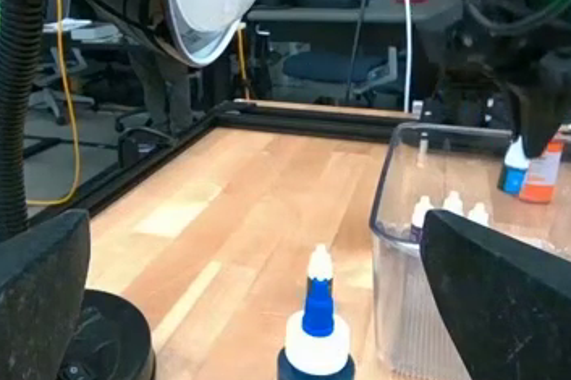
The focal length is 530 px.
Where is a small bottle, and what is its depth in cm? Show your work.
Pixel: (314, 361)
Endpoints: (287, 335), (349, 336)
Apparent size = √((349 − 287)² + (336 − 335)²) = 62 px
Actual size ≈ 2.6 cm
Depth = focal length × actual size / apparent size = 530 × 2.6 / 62 = 22.2 cm
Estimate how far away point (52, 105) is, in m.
2.766
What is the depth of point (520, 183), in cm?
46.2
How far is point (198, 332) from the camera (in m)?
0.370
